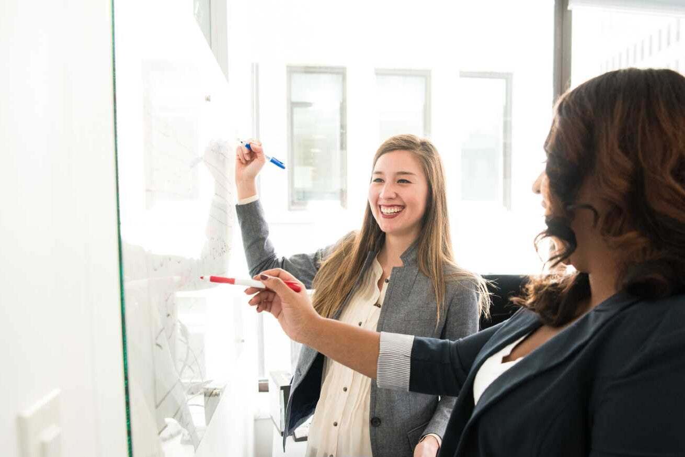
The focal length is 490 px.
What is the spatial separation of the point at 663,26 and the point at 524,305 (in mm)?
2848

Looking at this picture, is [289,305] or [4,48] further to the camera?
[289,305]

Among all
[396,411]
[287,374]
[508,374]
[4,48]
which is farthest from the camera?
[287,374]

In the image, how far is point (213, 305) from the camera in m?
1.09

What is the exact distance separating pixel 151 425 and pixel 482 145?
8.87 feet

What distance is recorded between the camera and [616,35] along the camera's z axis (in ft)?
9.64

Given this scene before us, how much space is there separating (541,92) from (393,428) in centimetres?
241

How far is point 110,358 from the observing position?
50cm

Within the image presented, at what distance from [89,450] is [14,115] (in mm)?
305

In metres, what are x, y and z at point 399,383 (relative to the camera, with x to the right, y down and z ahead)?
(0.12, 0.34, 1.07)

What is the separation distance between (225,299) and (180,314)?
54 cm

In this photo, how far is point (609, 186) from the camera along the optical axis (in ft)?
2.18

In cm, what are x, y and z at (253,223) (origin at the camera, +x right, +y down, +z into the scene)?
(-28, -2, 158)

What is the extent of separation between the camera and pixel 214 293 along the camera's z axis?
1.10 meters

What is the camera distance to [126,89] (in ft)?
1.77

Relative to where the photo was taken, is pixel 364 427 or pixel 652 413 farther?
pixel 364 427

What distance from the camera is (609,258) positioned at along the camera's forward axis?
74 centimetres

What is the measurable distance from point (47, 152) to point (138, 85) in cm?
21

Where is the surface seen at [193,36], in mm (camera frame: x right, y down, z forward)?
(-285, -367, 944)

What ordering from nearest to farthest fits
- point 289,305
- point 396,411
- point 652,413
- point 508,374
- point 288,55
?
point 652,413, point 508,374, point 289,305, point 396,411, point 288,55

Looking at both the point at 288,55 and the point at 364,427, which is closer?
the point at 364,427

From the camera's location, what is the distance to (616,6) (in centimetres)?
269

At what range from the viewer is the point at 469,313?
4.68 feet
